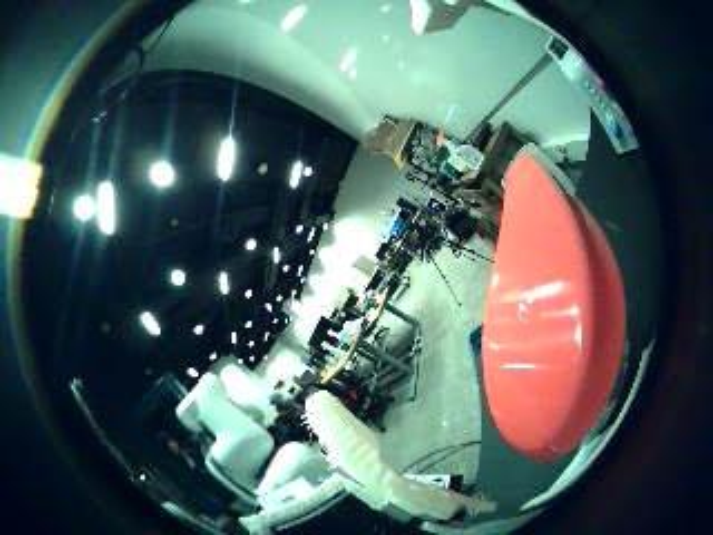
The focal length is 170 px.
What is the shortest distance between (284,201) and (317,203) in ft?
5.523

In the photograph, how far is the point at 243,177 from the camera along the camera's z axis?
268.4 cm

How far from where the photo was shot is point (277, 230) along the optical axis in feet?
13.731

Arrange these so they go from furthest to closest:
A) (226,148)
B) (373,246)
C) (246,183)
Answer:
(373,246) → (246,183) → (226,148)

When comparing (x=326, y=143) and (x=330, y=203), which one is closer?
(x=326, y=143)

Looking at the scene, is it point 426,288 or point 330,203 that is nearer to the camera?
point 426,288

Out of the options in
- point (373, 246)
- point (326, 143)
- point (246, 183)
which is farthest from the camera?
point (373, 246)

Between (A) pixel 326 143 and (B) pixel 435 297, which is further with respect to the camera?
(A) pixel 326 143

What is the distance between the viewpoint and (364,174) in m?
5.404

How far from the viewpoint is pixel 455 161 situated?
877 millimetres

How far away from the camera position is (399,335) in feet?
8.984

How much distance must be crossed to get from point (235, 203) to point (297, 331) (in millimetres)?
5179

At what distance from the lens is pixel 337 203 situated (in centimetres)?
602.6

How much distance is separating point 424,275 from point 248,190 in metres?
4.083

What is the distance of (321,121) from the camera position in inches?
135.42

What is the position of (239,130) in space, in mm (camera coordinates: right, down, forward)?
(-1987, -2297, 2007)

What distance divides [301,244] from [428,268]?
174.87 inches

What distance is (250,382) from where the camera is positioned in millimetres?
4256

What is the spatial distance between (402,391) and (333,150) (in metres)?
5.805

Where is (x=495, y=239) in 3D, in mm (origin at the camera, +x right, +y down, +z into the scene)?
(1244, -215, 1210)

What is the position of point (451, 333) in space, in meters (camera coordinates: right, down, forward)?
(0.976, 0.706, 1.497)

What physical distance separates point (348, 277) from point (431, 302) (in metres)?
3.939

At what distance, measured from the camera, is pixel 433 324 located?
6.370 ft
